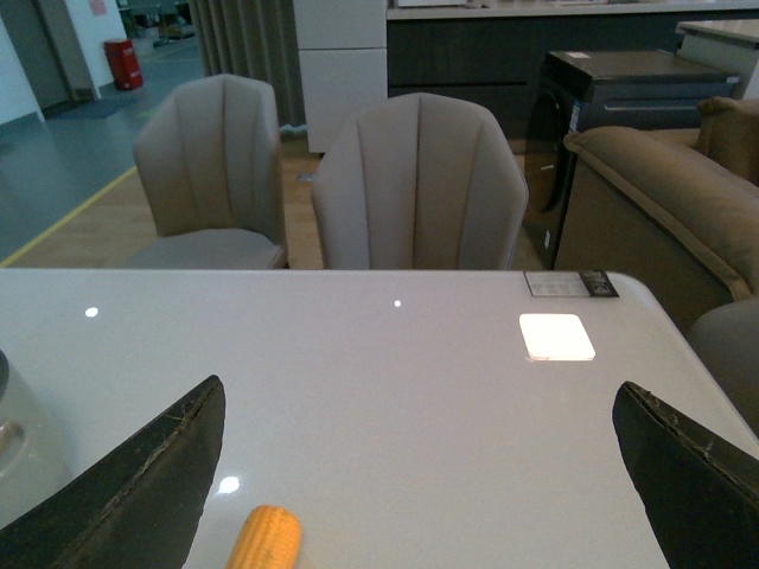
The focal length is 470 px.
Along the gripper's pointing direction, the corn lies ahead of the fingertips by 14.1cm.
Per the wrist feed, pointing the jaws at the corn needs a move down.
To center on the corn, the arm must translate left.
